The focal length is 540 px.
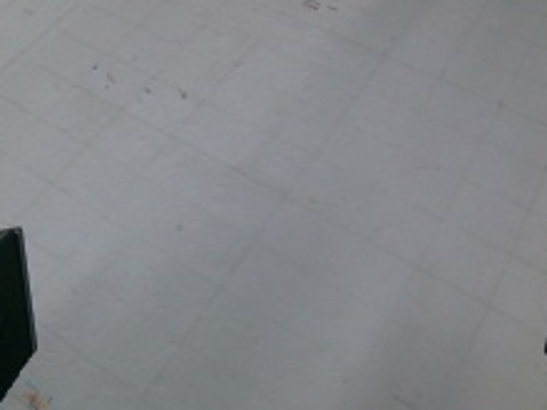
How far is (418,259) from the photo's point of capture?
17.4cm

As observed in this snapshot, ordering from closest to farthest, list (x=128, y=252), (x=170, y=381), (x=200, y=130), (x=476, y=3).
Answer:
1. (x=170, y=381)
2. (x=128, y=252)
3. (x=200, y=130)
4. (x=476, y=3)

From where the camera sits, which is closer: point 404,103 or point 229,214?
point 229,214

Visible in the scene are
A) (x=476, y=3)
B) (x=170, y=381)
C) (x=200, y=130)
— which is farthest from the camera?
(x=476, y=3)

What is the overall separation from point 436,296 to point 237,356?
2.50 inches

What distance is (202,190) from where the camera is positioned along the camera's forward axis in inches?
7.26

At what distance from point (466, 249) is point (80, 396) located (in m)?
0.126

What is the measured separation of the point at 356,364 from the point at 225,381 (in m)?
0.038

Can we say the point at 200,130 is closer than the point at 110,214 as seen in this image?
No

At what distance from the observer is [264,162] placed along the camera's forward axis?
0.628 ft

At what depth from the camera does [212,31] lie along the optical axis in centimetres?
22.6

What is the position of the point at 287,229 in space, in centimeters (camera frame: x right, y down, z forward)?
(0.4, 0.8, 17.8)

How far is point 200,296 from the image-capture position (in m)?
0.164

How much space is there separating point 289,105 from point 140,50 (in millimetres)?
66

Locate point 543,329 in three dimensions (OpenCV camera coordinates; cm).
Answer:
(8.0, 3.7, 16.4)

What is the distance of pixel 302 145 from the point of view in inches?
7.74

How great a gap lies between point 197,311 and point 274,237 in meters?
0.035

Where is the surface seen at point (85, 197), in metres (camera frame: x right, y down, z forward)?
(-0.064, -0.003, 0.181)

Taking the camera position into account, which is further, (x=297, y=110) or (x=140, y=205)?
(x=297, y=110)

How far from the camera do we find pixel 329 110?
20.6 centimetres

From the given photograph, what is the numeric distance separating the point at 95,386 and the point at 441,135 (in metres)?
0.145

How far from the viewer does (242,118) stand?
202mm

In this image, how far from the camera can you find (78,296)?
6.37 inches
